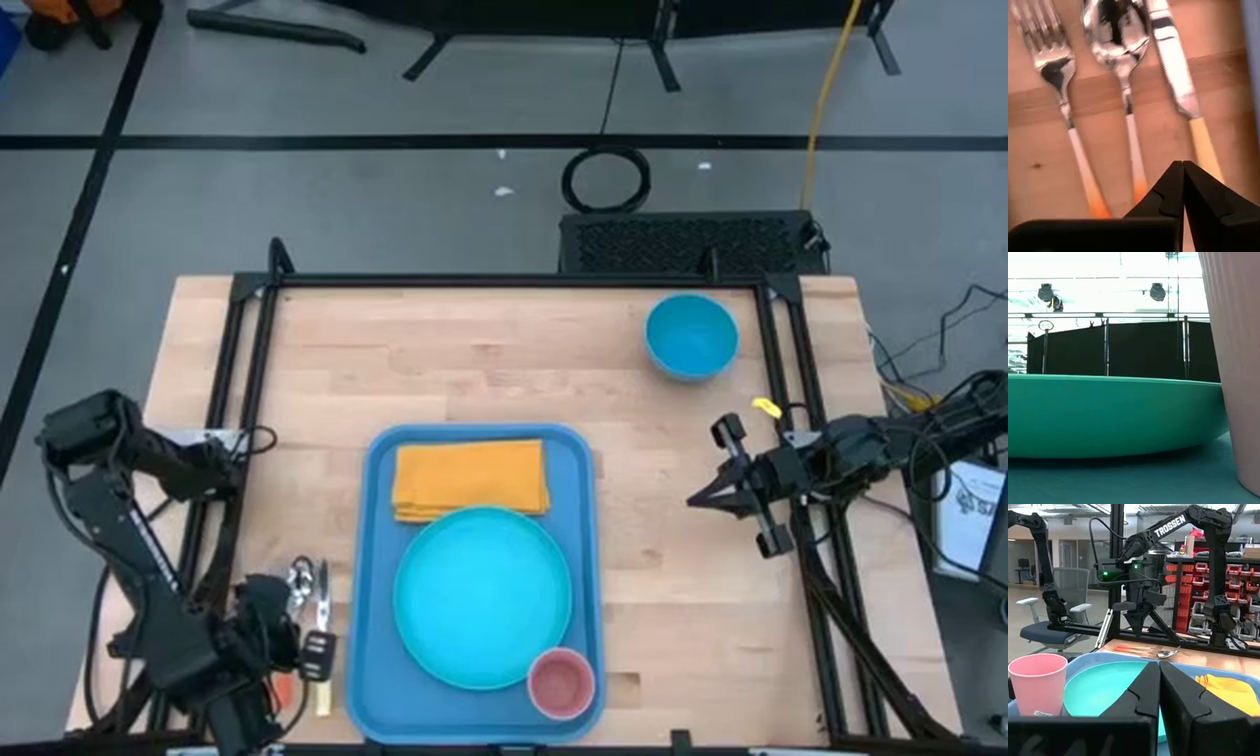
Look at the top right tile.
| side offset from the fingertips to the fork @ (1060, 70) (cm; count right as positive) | -7.9 |
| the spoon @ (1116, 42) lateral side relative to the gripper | left |
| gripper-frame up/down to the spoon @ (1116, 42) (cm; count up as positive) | 5.8 |
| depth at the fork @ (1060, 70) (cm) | 15.7 |
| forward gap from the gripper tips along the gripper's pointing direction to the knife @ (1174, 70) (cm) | 7.0 |
